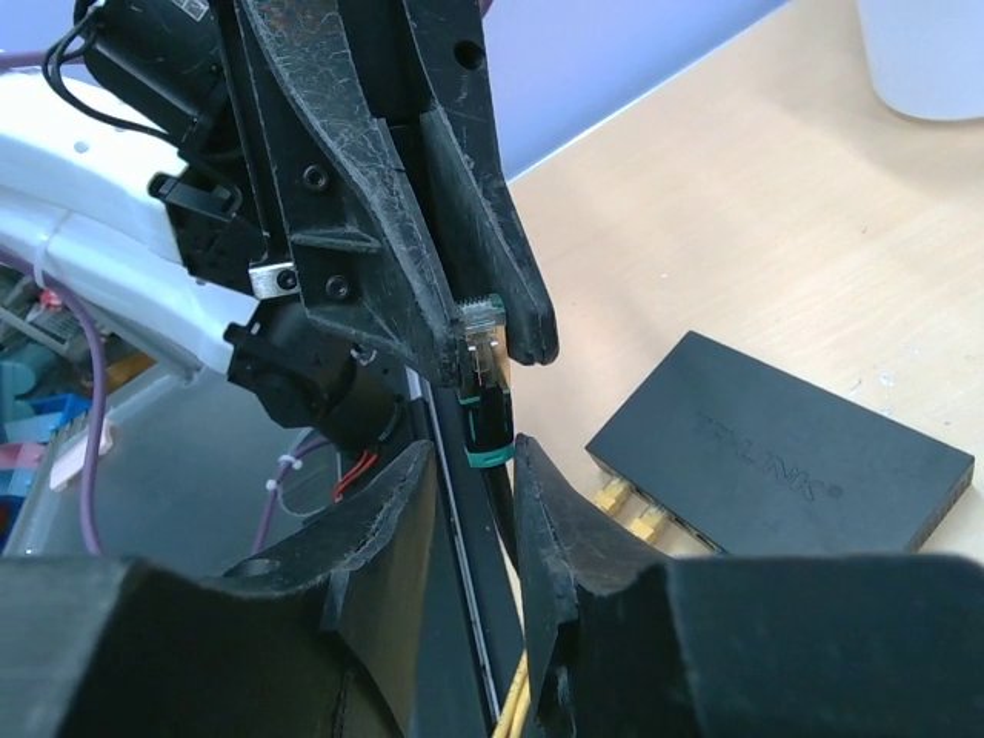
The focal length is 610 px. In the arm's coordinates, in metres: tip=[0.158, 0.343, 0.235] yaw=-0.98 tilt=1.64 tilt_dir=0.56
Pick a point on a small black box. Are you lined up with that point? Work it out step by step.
Small black box: at (771, 465)
Going straight down, the gripper lands at: (473, 452)
Gap right in the picture ≈ 0.068 m
Gap up in the picture ≈ 0.085 m, ignoring height (the point only appears below the landing spot because of the viewpoint)
Picture right, in the arm's axes = (cos(yaw), sin(yaw)) = (cos(-0.98), sin(-0.98)) = (0.557, -0.830)
Picture up, in the arm's axes = (-sin(yaw), cos(yaw)) = (0.830, 0.557)
Move = gap right × picture right + gap up × picture up = 0.068 × (0.557, -0.830) + 0.085 × (0.830, 0.557) = (0.108, -0.009) m
Target = tip + move = (0.158, 0.343) + (0.108, -0.009) = (0.266, 0.334) m
Distance to move = √(0.108² + (-0.009)²) = 0.108 m
Lined up (within 0.02 m)? 0.108 ≥ 0.02, so no
